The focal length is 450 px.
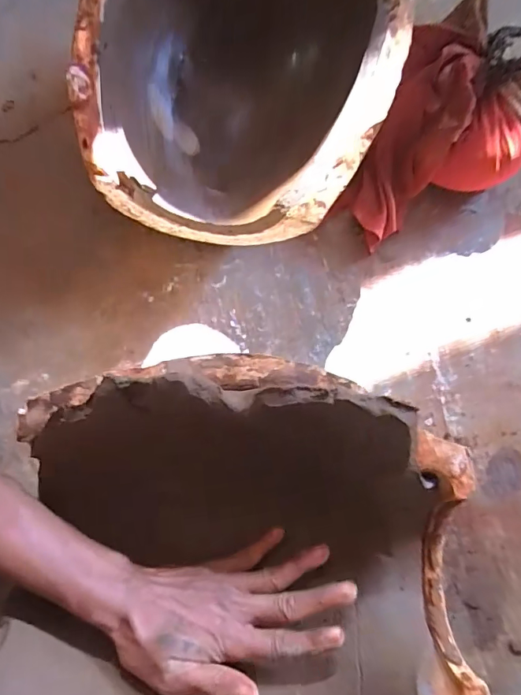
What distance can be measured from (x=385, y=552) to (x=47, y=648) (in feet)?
0.883

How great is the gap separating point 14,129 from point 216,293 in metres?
0.309

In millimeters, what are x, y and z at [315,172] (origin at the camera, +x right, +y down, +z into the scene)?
(47, -152, 413)

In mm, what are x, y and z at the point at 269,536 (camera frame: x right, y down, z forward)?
(7, 167, 383)

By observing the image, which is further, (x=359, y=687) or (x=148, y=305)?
(x=148, y=305)

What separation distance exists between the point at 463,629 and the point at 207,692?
0.285 meters

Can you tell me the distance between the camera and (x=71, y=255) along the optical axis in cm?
54.2

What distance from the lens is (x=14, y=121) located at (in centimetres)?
53.4

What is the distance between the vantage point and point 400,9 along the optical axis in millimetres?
429

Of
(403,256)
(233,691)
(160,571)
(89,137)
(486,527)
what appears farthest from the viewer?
(403,256)

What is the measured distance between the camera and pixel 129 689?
0.302 metres

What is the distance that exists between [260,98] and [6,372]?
1.359 feet

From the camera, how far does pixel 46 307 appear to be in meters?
0.507

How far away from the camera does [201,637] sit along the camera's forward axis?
0.305 metres

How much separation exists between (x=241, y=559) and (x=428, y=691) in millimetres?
162

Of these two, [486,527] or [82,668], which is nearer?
[82,668]

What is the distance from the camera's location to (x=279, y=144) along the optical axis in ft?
1.916

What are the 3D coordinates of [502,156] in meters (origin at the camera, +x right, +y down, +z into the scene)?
(0.244, -0.192, 0.491)

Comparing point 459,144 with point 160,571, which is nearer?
point 160,571

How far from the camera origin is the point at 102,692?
29.2 cm

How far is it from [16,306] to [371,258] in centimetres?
41.1

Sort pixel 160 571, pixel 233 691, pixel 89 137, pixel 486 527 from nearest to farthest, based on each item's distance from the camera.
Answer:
pixel 233 691 → pixel 160 571 → pixel 89 137 → pixel 486 527

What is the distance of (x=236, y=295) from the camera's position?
505 millimetres
